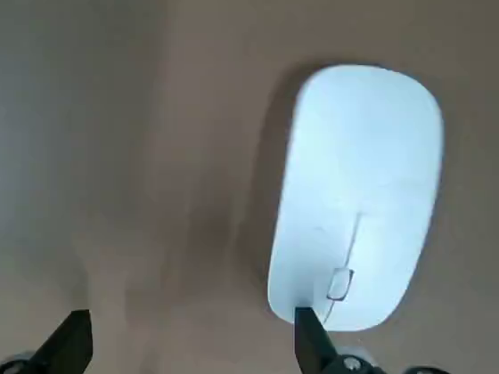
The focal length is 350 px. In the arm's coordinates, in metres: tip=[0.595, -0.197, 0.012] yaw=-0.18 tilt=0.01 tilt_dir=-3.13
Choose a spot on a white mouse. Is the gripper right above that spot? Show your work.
White mouse: at (365, 150)
Spot straight below the gripper: (196, 307)
Offset right in the picture ≈ 0.069 m
Offset up in the picture ≈ 0.073 m
Picture right, in the arm's axes = (cos(yaw), sin(yaw)) = (cos(-0.18), sin(-0.18)) = (0.984, -0.179)
Picture up, in the arm's axes = (-sin(yaw), cos(yaw)) = (0.179, 0.984)
Move = offset right × picture right + offset up × picture up = 0.069 × (0.984, -0.179) + 0.073 × (0.179, 0.984) = (0.081, 0.059) m
Target = tip + move = (0.595, -0.197) + (0.081, 0.059) = (0.676, -0.138) m
Distance to move = √(0.081² + 0.059²) = 0.100 m
Lined up (within 0.02 m)? 0.100 ≥ 0.02, so no
